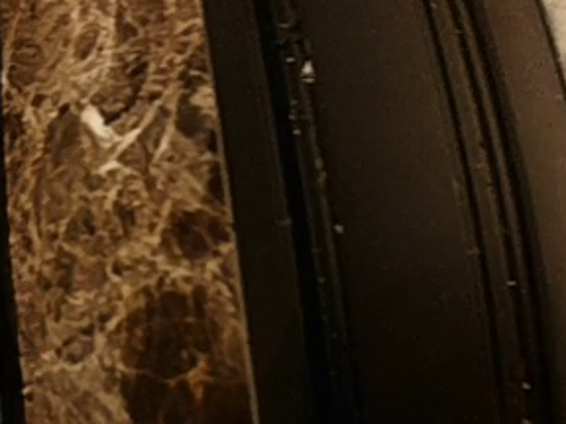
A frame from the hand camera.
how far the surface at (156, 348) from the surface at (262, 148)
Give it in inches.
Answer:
Roughly 1.6 in.
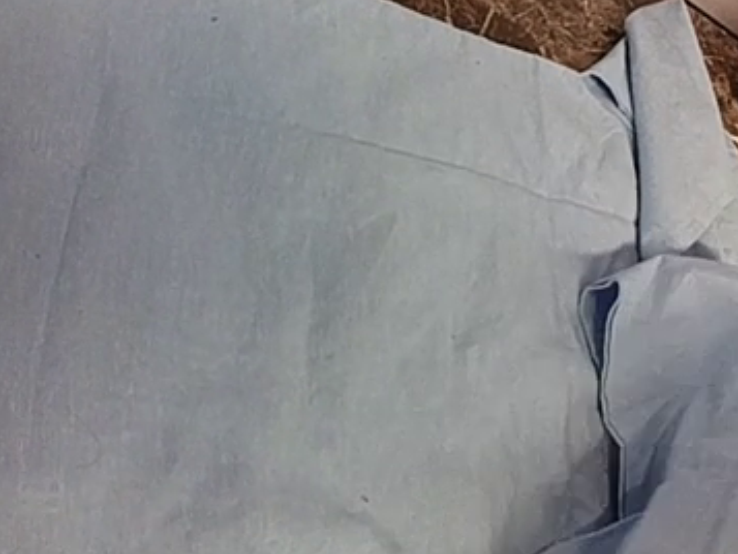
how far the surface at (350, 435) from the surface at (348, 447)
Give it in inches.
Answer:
Roughly 0.2 in.
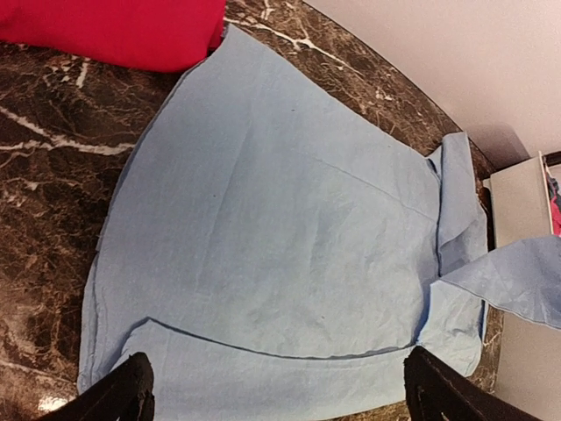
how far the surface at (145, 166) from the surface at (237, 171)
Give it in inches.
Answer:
Roughly 3.2 in.
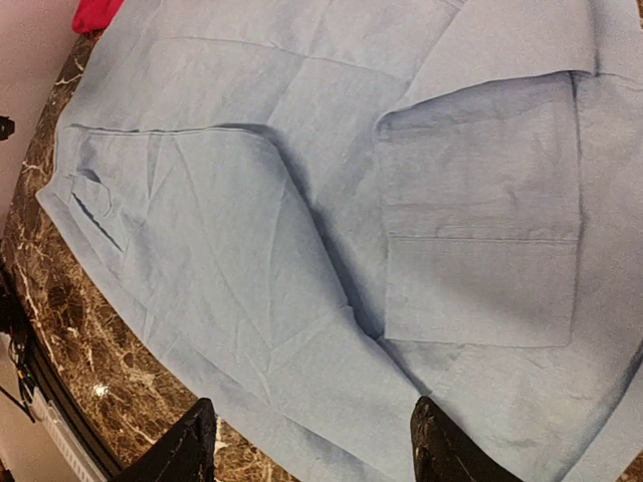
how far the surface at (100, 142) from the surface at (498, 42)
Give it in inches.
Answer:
Roughly 15.5 in.
